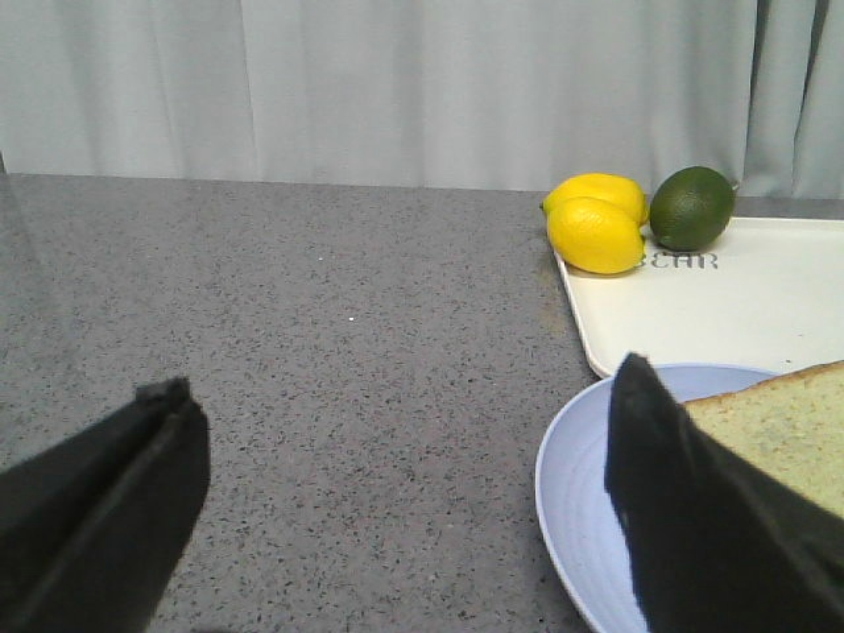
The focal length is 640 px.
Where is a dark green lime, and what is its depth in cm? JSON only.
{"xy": [693, 209], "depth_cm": 55.2}
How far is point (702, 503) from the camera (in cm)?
8.0
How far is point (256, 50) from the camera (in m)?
0.651
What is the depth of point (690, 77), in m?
0.646
